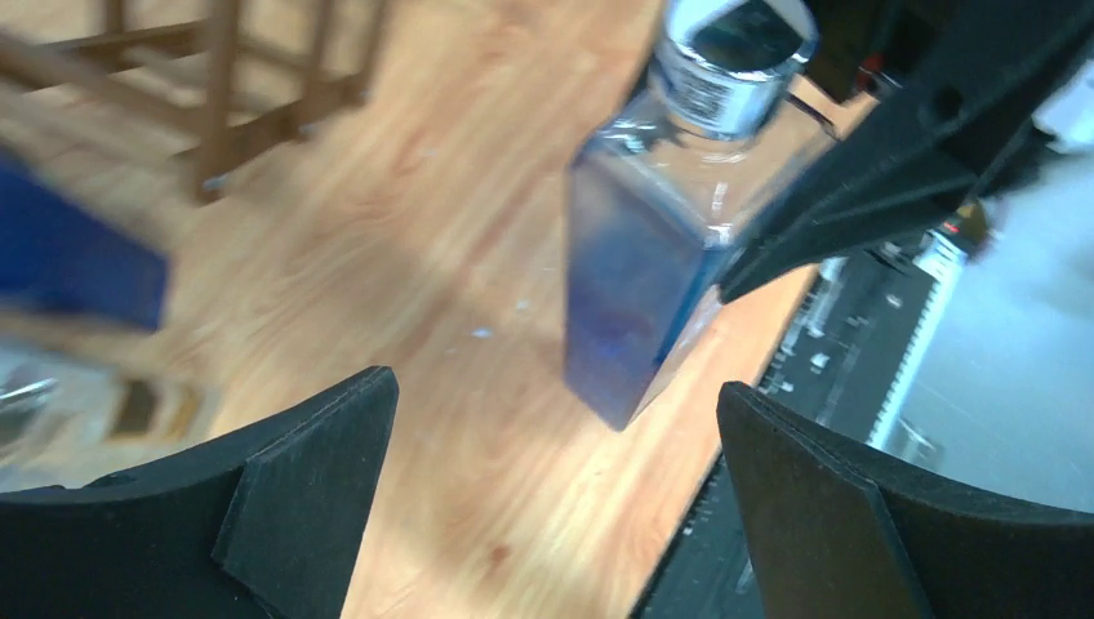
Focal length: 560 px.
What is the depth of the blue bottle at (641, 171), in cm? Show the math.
Physical size ≈ 4.8 cm
Edge pixels: (591, 138), (736, 234)
Size in the image = √((736 - 591)² + (234 - 138)²) = 174 px
Depth = focal length × physical size / size in the image = 560 × 4.8 / 174 = 15.4 cm
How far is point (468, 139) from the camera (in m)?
0.481
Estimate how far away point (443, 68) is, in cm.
48.7
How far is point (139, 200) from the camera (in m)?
0.414
